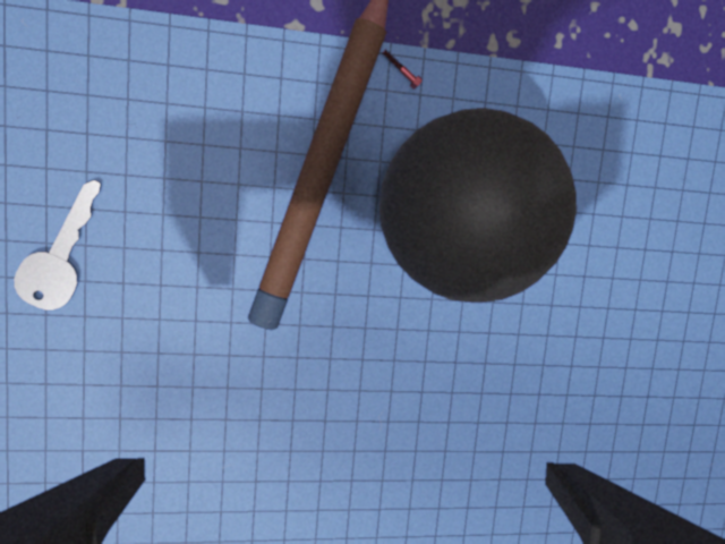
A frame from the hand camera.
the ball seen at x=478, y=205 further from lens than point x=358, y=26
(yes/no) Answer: No
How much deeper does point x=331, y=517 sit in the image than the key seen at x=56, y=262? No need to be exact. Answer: Compared with the key seen at x=56, y=262, point x=331, y=517 is farther from the lens by 39 millimeters.
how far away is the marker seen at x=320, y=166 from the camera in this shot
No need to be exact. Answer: The estimated depth of the marker seen at x=320, y=166 from the camera is 212 millimeters.
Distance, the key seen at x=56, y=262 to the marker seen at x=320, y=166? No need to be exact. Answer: From the key seen at x=56, y=262 to the marker seen at x=320, y=166 it is 102 millimeters.
